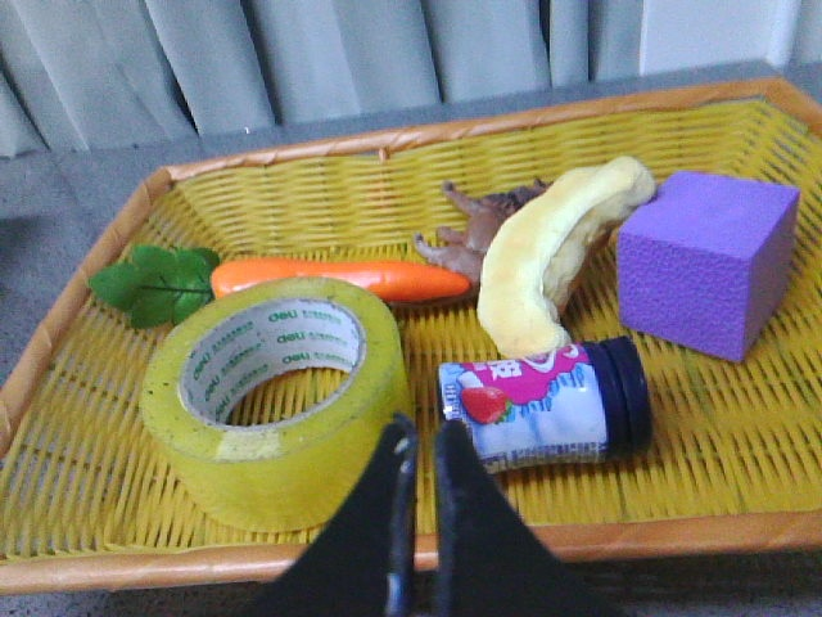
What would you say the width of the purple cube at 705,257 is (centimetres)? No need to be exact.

Just about 8 centimetres.

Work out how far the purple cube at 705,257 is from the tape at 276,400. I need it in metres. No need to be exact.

Looks like 0.21 metres.

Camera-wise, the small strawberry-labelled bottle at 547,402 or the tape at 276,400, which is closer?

The small strawberry-labelled bottle is the nearer one.

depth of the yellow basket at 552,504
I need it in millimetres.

The depth is 253 millimetres.

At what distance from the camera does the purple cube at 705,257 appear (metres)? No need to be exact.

The depth is 0.27 metres.

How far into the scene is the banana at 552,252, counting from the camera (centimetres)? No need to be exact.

Maybe 31 centimetres.

